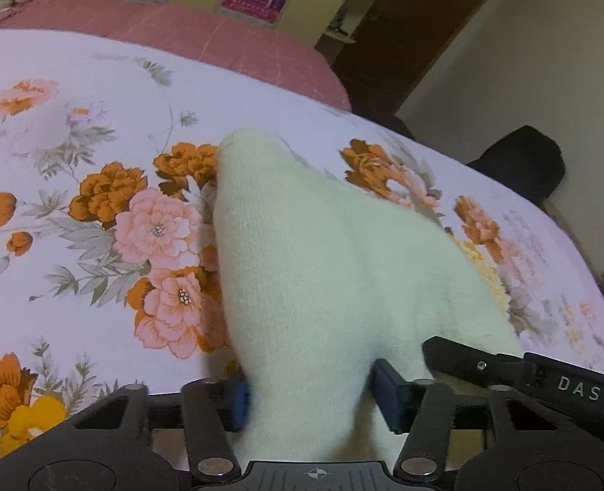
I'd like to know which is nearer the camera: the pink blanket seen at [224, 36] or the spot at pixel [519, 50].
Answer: The pink blanket seen at [224, 36] is nearer.
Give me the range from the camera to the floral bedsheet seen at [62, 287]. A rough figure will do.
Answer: The floral bedsheet seen at [62, 287] sits about 13 cm away.
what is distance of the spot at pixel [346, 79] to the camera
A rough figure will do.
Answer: It's roughly 285 cm from the lens.
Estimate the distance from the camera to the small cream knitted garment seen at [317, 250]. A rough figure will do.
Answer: That's 16 cm.
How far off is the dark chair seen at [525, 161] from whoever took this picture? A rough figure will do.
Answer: About 177 cm from the camera.
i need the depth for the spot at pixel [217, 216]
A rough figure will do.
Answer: Somewhere near 17 cm.
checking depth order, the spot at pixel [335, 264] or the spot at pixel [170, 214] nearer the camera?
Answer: The spot at pixel [335, 264] is in front.
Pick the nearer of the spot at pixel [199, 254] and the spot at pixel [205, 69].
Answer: Looks like the spot at pixel [199, 254].
